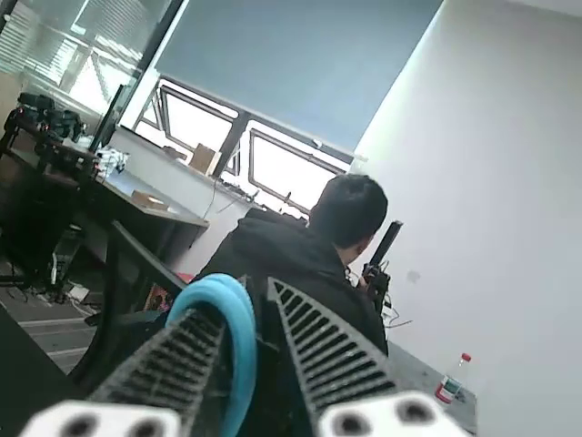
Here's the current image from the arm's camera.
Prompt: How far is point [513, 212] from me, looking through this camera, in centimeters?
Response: In this image, the depth of point [513, 212] is roughly 187.5 cm.

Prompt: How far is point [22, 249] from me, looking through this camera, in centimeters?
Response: In this image, the depth of point [22, 249] is roughly 210.8 cm.

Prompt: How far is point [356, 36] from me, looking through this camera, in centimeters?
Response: In this image, the depth of point [356, 36] is roughly 233.1 cm.

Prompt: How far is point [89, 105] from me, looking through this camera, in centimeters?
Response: In this image, the depth of point [89, 105] is roughly 280.1 cm.

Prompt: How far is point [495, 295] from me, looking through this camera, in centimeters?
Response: In this image, the depth of point [495, 295] is roughly 184.4 cm.

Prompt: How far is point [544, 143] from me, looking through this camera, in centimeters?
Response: In this image, the depth of point [544, 143] is roughly 187.3 cm.

